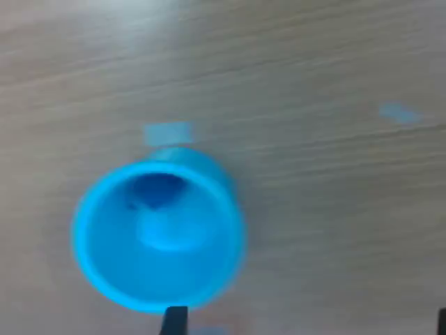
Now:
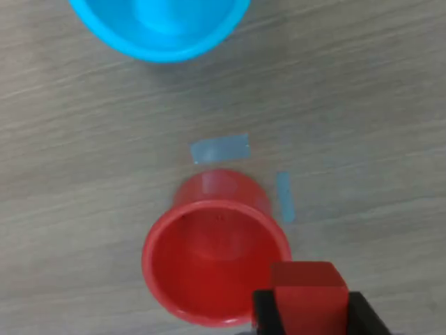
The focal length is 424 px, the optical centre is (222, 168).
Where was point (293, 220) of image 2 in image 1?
out of view
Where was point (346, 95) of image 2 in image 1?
[322, 305]
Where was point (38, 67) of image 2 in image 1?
[52, 266]
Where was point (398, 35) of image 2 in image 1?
[367, 262]
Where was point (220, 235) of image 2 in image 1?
out of view
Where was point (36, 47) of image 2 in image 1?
[52, 251]
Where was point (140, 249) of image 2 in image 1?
out of view
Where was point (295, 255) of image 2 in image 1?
out of view
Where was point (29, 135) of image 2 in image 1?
[38, 319]
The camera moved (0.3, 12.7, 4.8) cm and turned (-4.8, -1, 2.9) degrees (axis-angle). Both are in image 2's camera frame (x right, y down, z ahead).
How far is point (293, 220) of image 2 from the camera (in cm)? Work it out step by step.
Same point in image 1: out of view, so can't triangulate
Estimated depth ≈ 33.9 cm
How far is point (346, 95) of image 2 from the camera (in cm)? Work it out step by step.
Same point in image 1: (322, 305)
Lens distortion: small
Without the rotation = (322, 305) rotated by (4.8, 1, -2.9) degrees = (333, 262)
Disparity in y = 262 − 95 = 167 px
Pixels from centre = 262 − 168 = 94 px
Depth = (focal length × move down − pixels from centre × move ahead) ÷ disparity = (424 × 12.7 − 94 × 4.8) ÷ 167 = (5384.8 − 451.2) ÷ 167 = 4933.6 ÷ 167 = 29.5 cm
